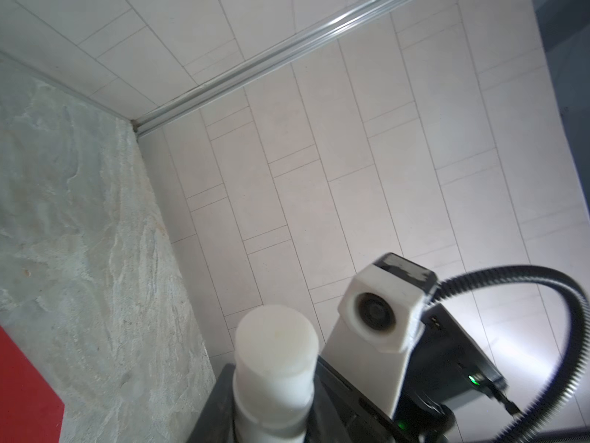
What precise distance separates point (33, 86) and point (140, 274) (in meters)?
0.350

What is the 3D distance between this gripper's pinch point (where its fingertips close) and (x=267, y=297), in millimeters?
607

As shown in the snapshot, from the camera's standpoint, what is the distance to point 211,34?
0.511m

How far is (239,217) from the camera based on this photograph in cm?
67.3

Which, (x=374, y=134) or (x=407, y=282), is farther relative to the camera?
(x=374, y=134)

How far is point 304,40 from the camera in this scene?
2.078 feet

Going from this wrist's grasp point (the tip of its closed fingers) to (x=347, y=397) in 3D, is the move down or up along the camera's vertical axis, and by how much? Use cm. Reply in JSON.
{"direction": "down", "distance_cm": 3.8}

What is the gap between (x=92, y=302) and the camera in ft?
1.135

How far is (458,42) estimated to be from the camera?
0.644 m

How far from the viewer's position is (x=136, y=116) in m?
0.635

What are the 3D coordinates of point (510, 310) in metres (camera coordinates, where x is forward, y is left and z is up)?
(0.654, -0.506, -0.200)

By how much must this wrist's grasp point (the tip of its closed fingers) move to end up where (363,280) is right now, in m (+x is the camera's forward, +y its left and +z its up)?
(0.051, -0.050, 0.025)

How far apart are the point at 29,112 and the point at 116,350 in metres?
0.381

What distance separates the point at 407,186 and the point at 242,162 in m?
0.425

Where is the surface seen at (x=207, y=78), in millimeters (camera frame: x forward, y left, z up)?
(625, 227, 340)

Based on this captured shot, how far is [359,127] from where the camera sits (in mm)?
656

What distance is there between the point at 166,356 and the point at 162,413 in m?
0.094

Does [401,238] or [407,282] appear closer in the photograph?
[407,282]

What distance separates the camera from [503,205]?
64.8 cm

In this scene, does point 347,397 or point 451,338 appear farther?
point 451,338

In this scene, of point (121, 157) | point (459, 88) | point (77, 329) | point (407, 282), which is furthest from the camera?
point (459, 88)

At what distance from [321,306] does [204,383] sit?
1.132ft

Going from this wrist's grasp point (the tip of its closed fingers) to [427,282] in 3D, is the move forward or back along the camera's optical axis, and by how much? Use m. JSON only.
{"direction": "forward", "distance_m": 0.047}

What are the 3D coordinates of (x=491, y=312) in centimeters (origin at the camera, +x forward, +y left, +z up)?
(65.5, -46.7, -20.7)

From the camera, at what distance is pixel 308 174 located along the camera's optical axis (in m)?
0.664

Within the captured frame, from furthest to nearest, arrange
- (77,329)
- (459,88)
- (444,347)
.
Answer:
(459,88)
(77,329)
(444,347)

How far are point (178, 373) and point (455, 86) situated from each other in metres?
0.866
